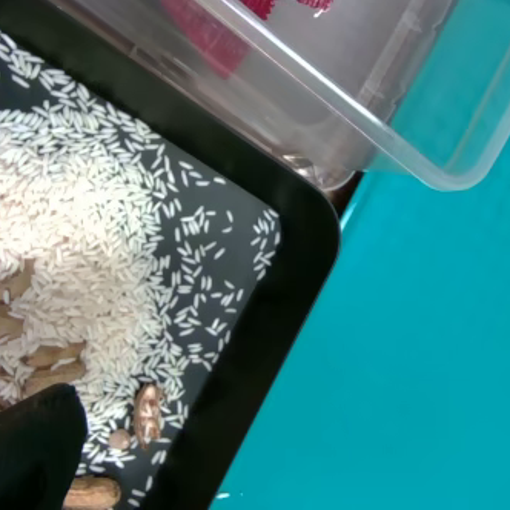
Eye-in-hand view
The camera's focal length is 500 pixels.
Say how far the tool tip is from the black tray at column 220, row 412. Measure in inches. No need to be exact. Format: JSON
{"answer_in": 6}
